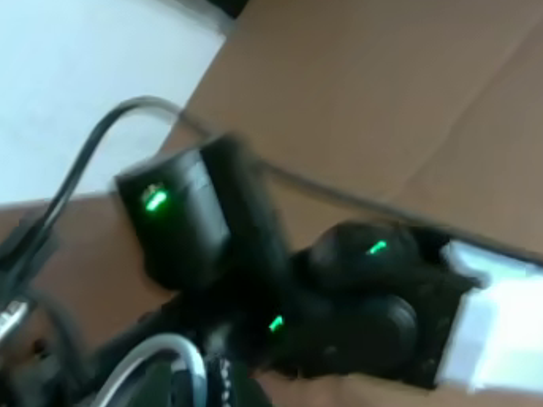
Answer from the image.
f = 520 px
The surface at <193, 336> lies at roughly 24 cm from the camera.
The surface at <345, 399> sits 90 cm from the camera.
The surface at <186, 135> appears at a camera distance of 100 cm.
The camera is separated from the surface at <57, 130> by 71 cm.
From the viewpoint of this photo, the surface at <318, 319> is 22 cm away.
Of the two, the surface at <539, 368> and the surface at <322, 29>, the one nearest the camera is the surface at <539, 368>.
